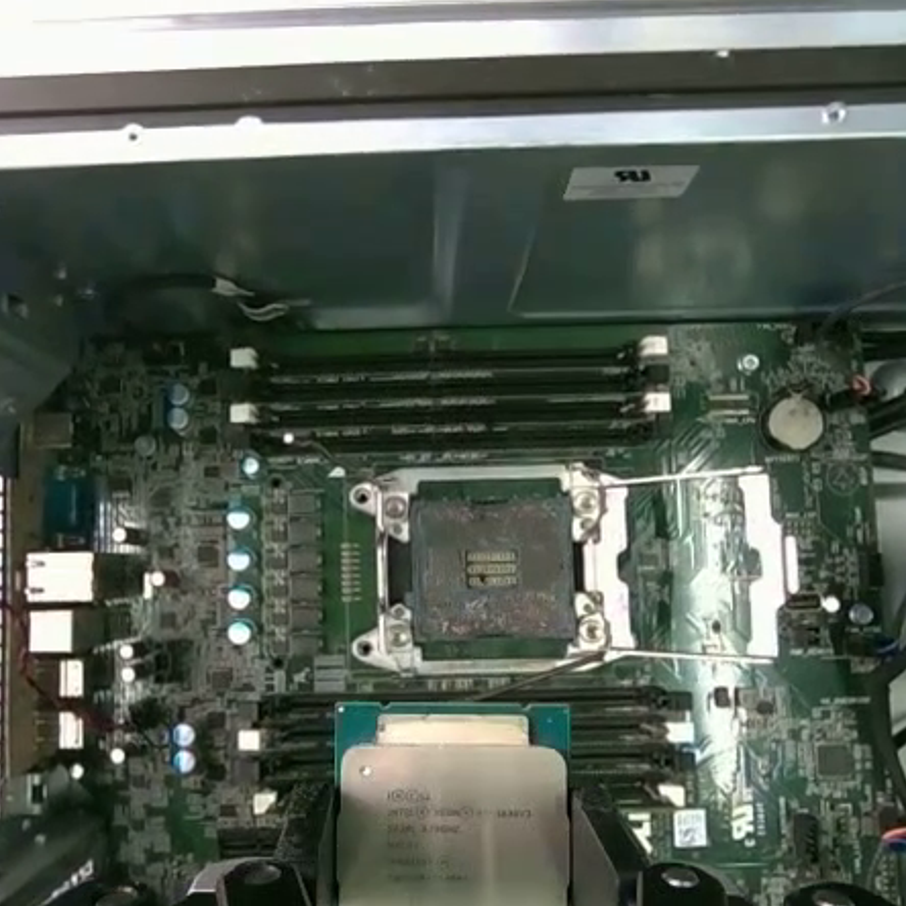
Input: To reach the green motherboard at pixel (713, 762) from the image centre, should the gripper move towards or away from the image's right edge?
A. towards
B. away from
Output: A
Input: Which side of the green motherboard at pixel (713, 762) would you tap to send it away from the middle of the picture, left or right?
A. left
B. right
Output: A
